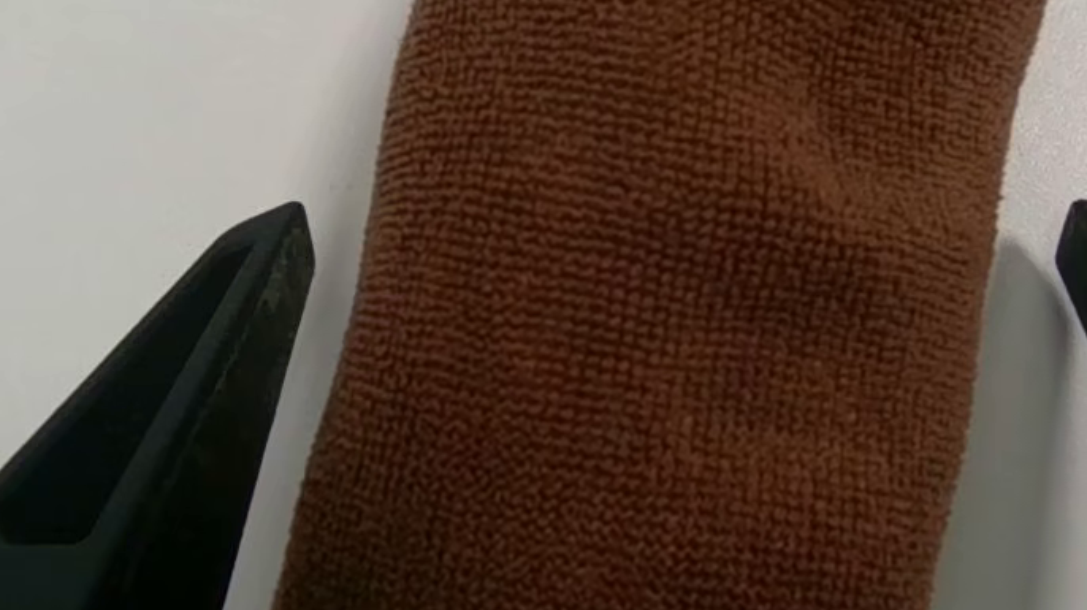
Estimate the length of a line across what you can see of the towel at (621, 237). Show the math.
Actual span ≈ 6.3 cm
Endpoints: (376, 191), (982, 306)
Span in the image = √((982 − 376)² + (306 − 191)²) = 617 px
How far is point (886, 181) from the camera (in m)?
0.101
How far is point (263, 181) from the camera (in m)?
0.155
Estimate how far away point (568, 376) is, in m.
0.096
